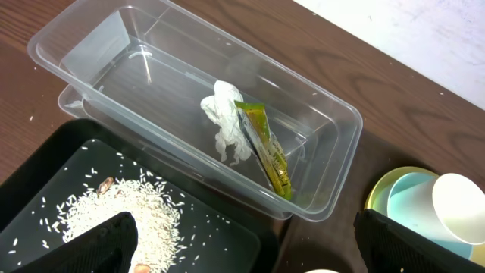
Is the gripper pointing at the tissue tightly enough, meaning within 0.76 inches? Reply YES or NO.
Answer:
NO
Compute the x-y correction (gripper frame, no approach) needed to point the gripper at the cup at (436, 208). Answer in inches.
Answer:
right by 8.0 inches; down by 4.3 inches
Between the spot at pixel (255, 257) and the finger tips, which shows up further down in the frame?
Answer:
the spot at pixel (255, 257)
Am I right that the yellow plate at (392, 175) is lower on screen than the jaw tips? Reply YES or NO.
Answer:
NO
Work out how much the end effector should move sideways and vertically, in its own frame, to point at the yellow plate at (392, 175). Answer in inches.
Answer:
right by 8.2 inches; down by 5.0 inches
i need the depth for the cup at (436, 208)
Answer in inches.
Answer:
10.1 inches
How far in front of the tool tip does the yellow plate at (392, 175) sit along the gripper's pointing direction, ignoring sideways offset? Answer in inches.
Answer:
8.4 inches
